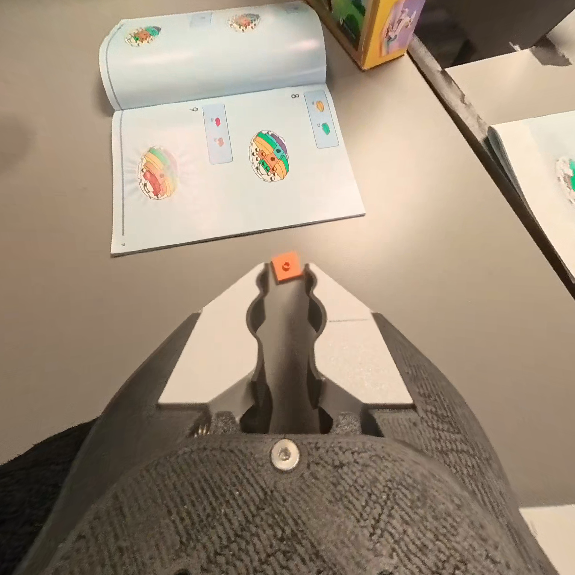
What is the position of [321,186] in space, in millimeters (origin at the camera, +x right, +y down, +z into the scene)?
(24, -72, 172)

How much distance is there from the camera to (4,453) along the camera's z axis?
126 mm

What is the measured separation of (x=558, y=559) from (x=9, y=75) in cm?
48.5

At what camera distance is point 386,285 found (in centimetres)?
15.3

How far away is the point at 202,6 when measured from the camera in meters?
0.23

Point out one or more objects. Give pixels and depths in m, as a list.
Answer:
- small orange brick [285,270]: 0.153 m
- grey table [389,217]: 0.166 m
- colourful box [373,31]: 0.181 m
- open instruction booklet [236,174]: 0.175 m

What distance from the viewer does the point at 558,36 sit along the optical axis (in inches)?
8.59

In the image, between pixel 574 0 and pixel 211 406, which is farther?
pixel 574 0

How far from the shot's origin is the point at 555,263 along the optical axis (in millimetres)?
157

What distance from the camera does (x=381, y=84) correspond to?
0.663ft

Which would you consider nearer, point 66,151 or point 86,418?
point 86,418

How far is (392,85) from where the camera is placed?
202 mm

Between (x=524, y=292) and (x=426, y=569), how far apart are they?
17.4cm

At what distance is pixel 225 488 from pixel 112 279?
0.15 metres

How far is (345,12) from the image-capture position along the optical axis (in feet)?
0.64

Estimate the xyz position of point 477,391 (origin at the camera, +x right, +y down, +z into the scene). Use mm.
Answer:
(106, 58, 134)

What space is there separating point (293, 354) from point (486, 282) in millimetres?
130

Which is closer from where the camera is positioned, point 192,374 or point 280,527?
point 280,527
